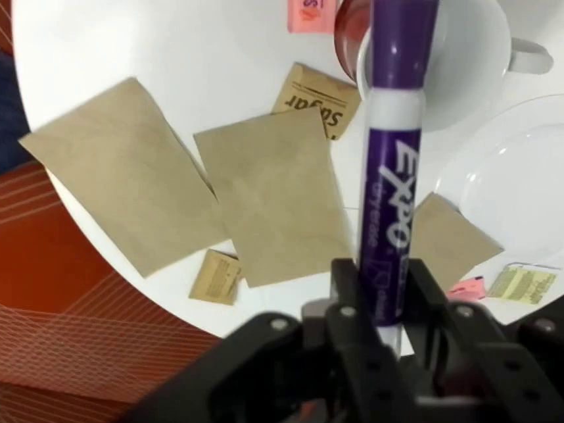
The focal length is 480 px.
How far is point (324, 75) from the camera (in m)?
0.373
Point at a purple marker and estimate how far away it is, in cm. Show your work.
Pixel: (380, 191)
Opposite edges: (364, 171), (416, 176)
Size in the image = √((416 - 364)² + (176 - 171)²) = 52 px
Real size ≈ 1.5 cm
Distance = focal length · real size / size in the image = 480 · 1.5 / 52 = 13.8 cm
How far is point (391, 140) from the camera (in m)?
0.135
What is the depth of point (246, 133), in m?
0.396
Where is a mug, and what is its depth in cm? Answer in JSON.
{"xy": [476, 51], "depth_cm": 31.4}
